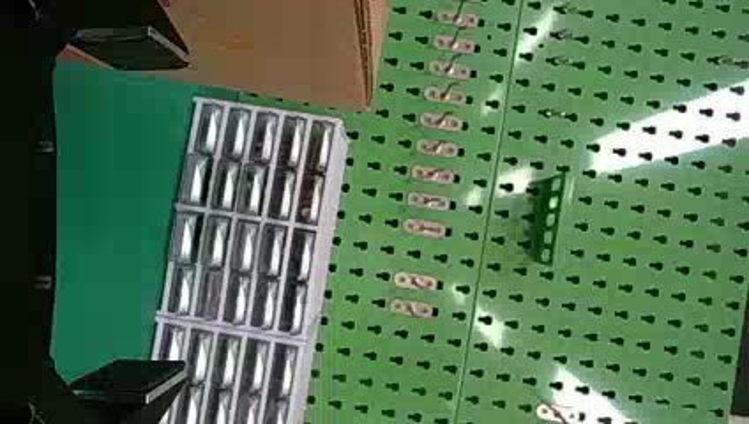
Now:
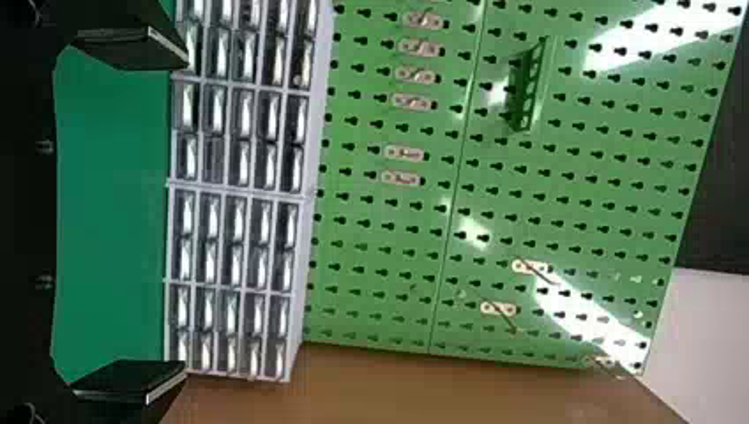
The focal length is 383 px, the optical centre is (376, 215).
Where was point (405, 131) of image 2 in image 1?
[417, 258]
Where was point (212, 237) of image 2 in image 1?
[199, 380]
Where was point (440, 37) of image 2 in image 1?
[455, 165]
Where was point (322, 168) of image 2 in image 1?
[327, 294]
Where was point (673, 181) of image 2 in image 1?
[715, 320]
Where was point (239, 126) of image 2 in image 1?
[240, 260]
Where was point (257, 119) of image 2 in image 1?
[259, 253]
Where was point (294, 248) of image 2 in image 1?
[289, 397]
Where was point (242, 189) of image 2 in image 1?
[238, 327]
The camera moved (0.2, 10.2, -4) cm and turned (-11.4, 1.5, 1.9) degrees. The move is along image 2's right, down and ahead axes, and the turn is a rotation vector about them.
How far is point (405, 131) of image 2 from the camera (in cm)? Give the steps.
Match in image 1: (417, 258)
Lens distortion: small
With the camera's turn undone = (417, 258) rotated by (11.4, -1.5, -1.9) degrees = (407, 180)
Shift in y = 180 − 131 = 49 px
Pixels from centre = 180 − 215 = -35 px
Depth = (focal length × move down − pixels from centre × move ahead) ÷ shift = (383 × 10.2 − (-35) × (-4)) ÷ 49 = (3906.6 − 140) ÷ 49 = 3766.6 ÷ 49 = 76.9 cm
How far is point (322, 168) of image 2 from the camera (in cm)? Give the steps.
Match in image 1: (327, 294)
Lens distortion: small
With the camera's turn undone = (327, 294) rotated by (11.4, -1.5, -1.9) degrees = (319, 219)
Shift in y = 219 − 168 = 51 px
Pixels from centre = 219 − 215 = 4 px
Depth = (focal length × move down − pixels from centre × move ahead) ÷ shift = (383 × 10.2 − 4 × (-4)) ÷ 51 = (3906.6 − (-16)) ÷ 51 = 3922.6 ÷ 51 = 76.9 cm
